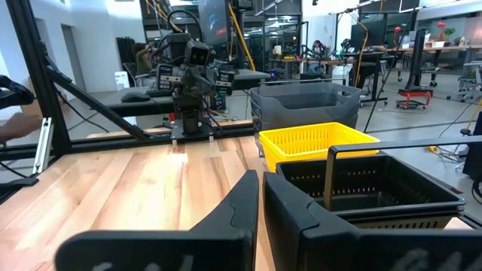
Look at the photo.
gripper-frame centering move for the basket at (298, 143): 3.7 in right; 4.2 in down
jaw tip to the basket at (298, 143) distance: 13.3 in
